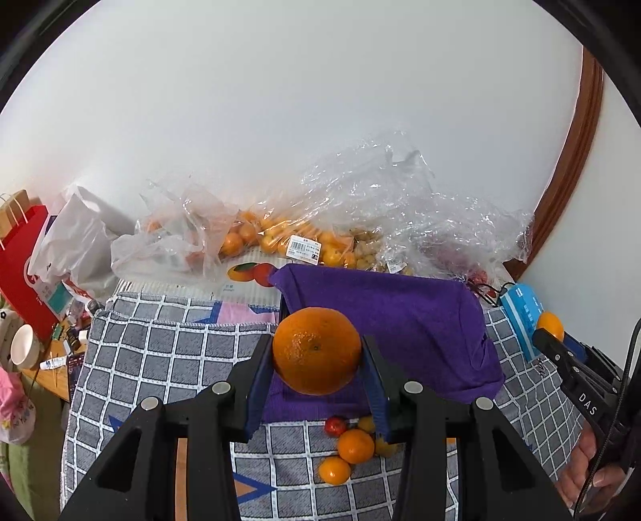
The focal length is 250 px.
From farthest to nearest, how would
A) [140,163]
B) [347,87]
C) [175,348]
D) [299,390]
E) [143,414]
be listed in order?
1. [140,163]
2. [347,87]
3. [175,348]
4. [299,390]
5. [143,414]

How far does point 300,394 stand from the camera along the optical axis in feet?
0.791

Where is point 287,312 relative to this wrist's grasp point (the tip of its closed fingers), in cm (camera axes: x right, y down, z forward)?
(-3.7, 1.0, 18.3)

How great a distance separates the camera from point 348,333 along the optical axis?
103 millimetres

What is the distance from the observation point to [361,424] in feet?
0.763

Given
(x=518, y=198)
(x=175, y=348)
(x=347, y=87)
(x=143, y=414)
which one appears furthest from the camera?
(x=518, y=198)

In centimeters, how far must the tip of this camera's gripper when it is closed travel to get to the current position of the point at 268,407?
13.7

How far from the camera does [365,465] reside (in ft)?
0.692

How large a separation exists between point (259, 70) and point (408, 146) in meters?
0.285

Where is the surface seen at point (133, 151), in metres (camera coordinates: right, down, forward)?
(-0.344, -0.238, 0.322)

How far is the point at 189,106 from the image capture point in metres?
0.291

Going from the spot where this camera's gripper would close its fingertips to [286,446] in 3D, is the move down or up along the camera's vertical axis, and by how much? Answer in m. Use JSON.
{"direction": "down", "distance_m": 0.146}

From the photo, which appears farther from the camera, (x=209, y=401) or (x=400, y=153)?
(x=400, y=153)

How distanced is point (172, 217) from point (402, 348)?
1.128ft

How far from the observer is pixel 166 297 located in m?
0.309

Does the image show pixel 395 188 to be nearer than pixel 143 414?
No

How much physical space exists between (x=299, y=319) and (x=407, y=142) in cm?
40.9

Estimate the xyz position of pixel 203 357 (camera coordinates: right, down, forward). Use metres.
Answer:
(-0.138, 0.097, 0.268)

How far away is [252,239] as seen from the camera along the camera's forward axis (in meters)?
0.413

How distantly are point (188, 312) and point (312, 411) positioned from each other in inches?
8.30

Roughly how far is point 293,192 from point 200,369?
0.936 feet

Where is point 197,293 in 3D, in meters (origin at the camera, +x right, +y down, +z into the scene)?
(-0.174, 0.024, 0.332)

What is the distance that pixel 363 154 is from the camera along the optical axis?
12.23 inches

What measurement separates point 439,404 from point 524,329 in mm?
465

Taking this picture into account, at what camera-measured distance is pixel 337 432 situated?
0.738ft

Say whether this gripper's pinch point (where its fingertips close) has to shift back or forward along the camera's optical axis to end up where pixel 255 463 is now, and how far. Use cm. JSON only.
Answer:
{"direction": "forward", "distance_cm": 6.3}

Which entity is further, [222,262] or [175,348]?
[222,262]
